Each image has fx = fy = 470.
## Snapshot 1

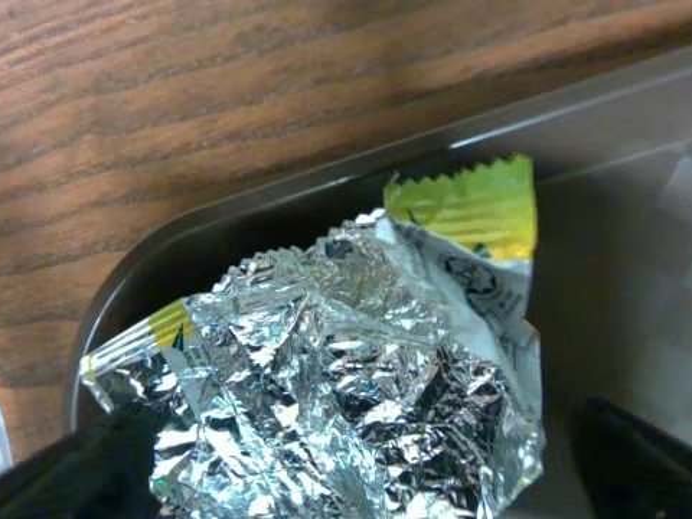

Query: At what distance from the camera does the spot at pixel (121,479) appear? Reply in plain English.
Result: Maybe 9.0 centimetres.
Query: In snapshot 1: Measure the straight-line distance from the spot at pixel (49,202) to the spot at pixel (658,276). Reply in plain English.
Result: Estimated: 15.5 centimetres.
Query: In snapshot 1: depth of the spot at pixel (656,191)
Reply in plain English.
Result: Roughly 9.9 centimetres from the viewpoint.
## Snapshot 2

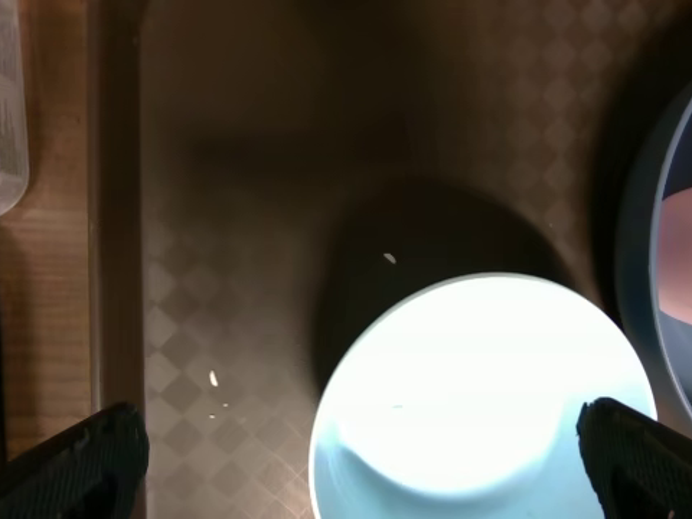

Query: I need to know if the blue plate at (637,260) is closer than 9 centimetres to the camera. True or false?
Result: False.
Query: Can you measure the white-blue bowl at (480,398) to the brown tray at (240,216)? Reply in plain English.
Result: My estimate is 12.5 centimetres.
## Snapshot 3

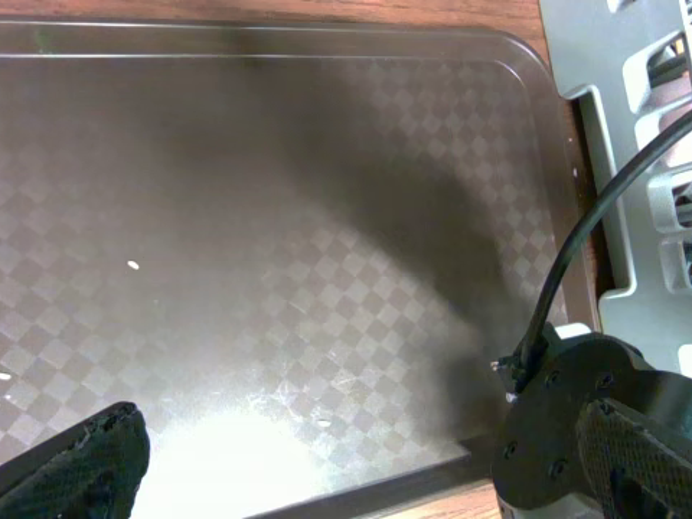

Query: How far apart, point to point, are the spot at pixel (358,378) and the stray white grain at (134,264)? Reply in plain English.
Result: ~14.6 centimetres
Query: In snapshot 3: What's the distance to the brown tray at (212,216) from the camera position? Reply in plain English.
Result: The brown tray at (212,216) sits about 27.5 centimetres away.
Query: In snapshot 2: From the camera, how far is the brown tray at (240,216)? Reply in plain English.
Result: 18.6 centimetres.
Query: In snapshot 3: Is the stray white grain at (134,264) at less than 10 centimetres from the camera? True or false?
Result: False.
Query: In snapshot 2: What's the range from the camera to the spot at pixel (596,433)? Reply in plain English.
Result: I'd say 9.0 centimetres.
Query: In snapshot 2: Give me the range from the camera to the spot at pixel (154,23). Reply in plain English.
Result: About 18.1 centimetres from the camera.
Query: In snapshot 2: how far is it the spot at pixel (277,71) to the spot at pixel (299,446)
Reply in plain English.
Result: About 15.1 centimetres apart.
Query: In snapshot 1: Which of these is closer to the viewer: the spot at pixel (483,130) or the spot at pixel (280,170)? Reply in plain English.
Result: The spot at pixel (483,130), I think.
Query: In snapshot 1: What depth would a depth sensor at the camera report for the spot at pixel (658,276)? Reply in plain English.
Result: It's about 9.8 centimetres away.
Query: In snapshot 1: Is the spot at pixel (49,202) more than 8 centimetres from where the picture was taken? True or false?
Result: True.
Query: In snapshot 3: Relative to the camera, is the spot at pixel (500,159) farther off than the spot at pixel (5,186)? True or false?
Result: True.
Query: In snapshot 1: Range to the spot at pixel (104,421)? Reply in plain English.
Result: I'd estimate 8.6 centimetres.
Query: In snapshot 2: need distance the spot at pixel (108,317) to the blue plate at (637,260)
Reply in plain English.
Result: Straight line: 19.7 centimetres.
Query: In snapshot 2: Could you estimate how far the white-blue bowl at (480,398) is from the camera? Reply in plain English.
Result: Maybe 19.6 centimetres.
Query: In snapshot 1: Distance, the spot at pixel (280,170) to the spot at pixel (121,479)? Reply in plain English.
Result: Best guess: 7.5 centimetres.
